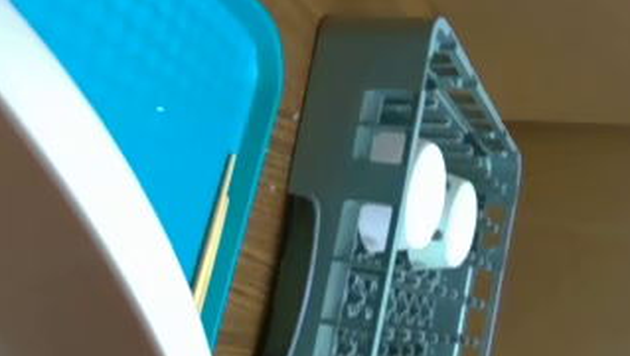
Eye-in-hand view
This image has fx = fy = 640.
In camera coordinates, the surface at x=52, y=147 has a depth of 6 centimeters.
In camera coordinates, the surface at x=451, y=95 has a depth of 73 centimeters.
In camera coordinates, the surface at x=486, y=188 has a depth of 90 centimeters.
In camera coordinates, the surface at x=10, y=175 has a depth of 9 centimeters.
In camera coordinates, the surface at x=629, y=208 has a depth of 116 centimeters.
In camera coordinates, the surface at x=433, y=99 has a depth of 71 centimeters.
